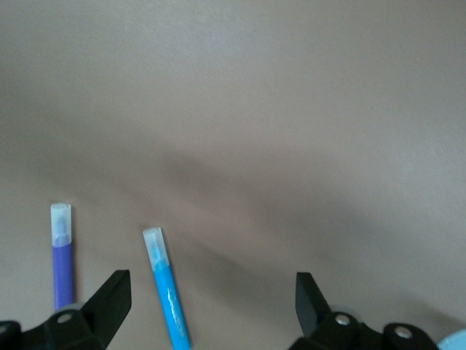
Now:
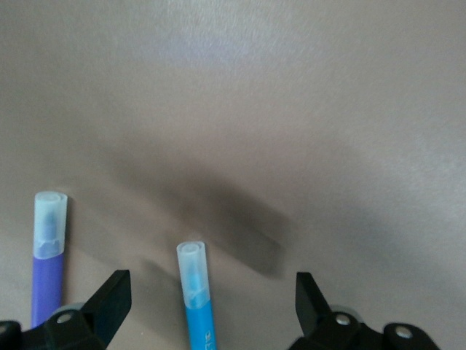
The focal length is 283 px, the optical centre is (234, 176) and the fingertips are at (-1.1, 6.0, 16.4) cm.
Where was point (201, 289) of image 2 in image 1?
[161, 257]
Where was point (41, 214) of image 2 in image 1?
[55, 218]
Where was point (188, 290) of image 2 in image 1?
[152, 259]
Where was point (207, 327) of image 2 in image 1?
[168, 284]
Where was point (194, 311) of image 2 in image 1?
[158, 273]
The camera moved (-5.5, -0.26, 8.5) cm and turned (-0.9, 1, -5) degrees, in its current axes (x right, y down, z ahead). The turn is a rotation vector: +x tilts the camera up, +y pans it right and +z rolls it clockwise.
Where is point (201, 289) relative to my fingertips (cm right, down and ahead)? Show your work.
Match in image 1: (161, 257)
Lens distortion: small
Corrected for the turn = (161, 257) rotated by (0.9, -1, 5) degrees = (149, 246)
Parallax in x = 149 − 201 = -52 px
Pixels from centre = 149 − 234 = -85 px
Depth = (focal length × move right − pixels from centre × move ahead) ÷ parallax = (283 × (-5.5) − (-85) × 8.5) ÷ (-52) = (-1556.5 − (-722.5)) ÷ (-52) = -834 ÷ (-52) = 16.0 cm
Right of the camera = (x − centre x) × depth ÷ focal length = (201 − 234) × 16.0 ÷ 283 = -1.9 cm
Down from the camera = (y − centre y) × depth ÷ focal length = (289 − 176) × 16.0 ÷ 283 = 6.4 cm
From the fingertips = (right, down, depth) − fingertips = (-1.9, 6.4, 16.0) − (-1.1, 6.0, 16.4) = (-0.8, 0.4, -0.4) cm
Would closing now pinch that exact spot? yes
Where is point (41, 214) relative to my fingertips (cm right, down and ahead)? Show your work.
Match in image 1: (55, 218)
Lens distortion: small
Corrected for the turn = (55, 218) rotated by (0.9, -1, 5) degrees = (46, 198)
Parallax in y = 198 − 214 = -16 px
Pixels from centre = 198 − 176 = 22 px
Depth = (focal length × move down − pixels from centre × move ahead) ÷ parallax = (283 × (-0.26) − 22 × 8.5) ÷ (-16) = (-73.58 − 187) ÷ (-16) = -260.58 ÷ (-16) = 16.3 cm
Right of the camera ≈ -11.3 cm
Down from the camera ≈ 2.3 cm
From the fingertips = (right, down, depth) − fingertips = (-11.3, 2.3, 16.3) − (-1.1, 6.0, 16.4) = (-10.2, -3.7, -0.1) cm
Would closing now pinch that exact spot? no
